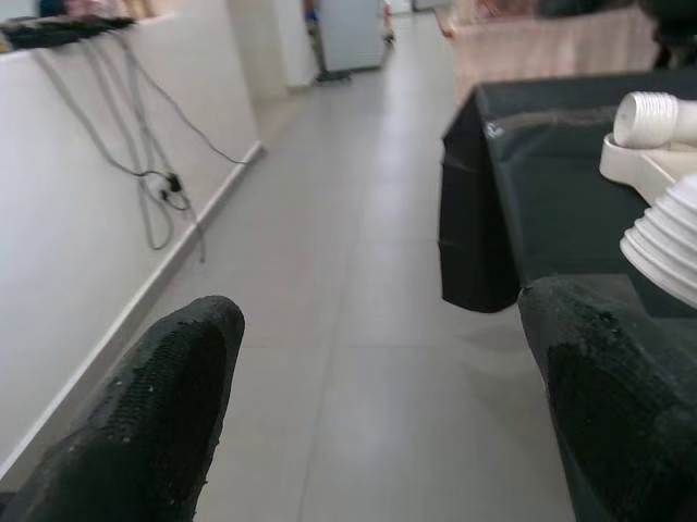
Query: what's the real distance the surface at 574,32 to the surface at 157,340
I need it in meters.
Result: approx. 1.436 meters
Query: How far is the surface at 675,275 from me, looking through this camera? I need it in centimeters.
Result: approx. 20.8 centimeters
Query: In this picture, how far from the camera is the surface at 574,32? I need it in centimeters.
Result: approx. 119.6 centimeters
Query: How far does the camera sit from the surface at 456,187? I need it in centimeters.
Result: approx. 85.6 centimeters
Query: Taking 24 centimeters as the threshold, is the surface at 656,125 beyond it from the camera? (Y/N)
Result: Y
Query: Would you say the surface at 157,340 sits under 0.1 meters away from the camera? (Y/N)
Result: Y
